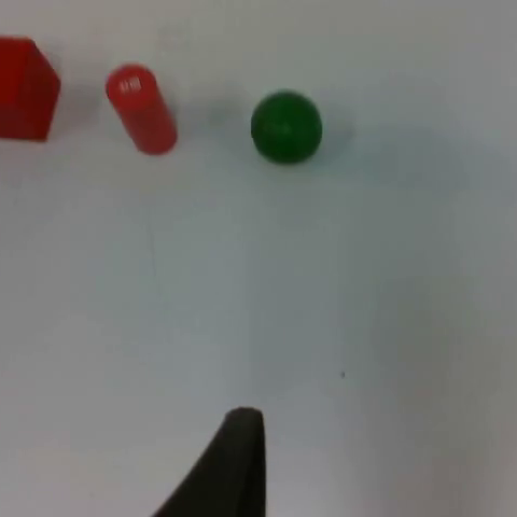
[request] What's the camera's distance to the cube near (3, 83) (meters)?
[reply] about 0.386 m
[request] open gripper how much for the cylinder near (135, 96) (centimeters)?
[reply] about 2.7 cm
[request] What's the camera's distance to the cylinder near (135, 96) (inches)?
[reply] about 14.6 in
